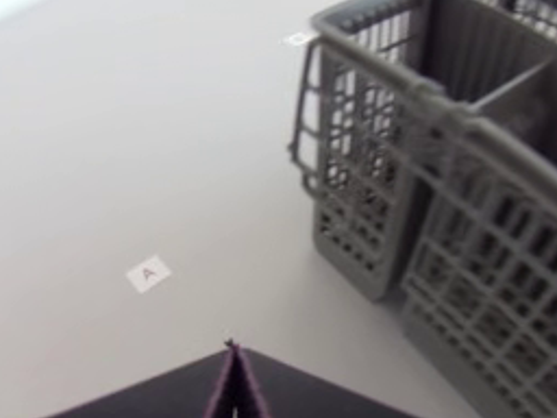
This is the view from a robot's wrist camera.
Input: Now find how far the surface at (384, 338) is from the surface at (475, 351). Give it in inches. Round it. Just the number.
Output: 2
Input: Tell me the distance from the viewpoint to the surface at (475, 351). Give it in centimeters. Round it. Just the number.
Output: 17
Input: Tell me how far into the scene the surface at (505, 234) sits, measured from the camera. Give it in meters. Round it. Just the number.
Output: 0.14
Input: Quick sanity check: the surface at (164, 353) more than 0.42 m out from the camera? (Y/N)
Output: N
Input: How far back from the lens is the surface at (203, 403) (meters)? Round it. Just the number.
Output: 0.07
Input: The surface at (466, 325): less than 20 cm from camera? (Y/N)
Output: Y
